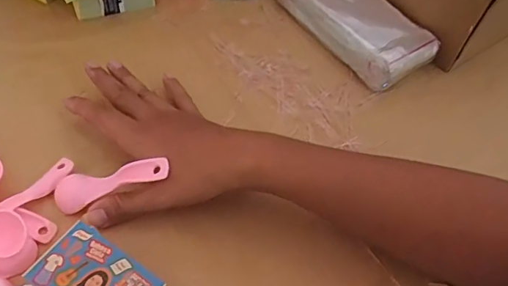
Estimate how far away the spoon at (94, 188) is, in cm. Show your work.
Edge pixels: (55, 202), (166, 158)
Actual size across the line of sight ≈ 10.0 cm
Size in pixels = √((166 − 55)² + (202 − 158)²) = 119 px
Focal length ≈ 450 px
Depth = focal length × actual size / size in pixels = 450 × 10.0 / 119 = 37.8 cm
